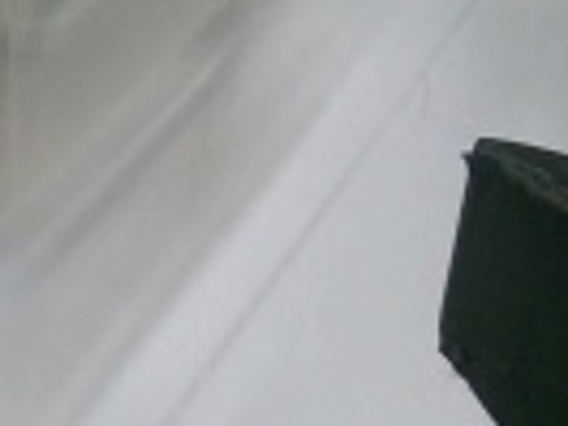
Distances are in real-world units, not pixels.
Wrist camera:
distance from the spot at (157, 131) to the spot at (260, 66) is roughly 0.047 m
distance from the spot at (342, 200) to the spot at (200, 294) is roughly 0.056 m
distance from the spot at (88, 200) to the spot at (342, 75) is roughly 0.100 m
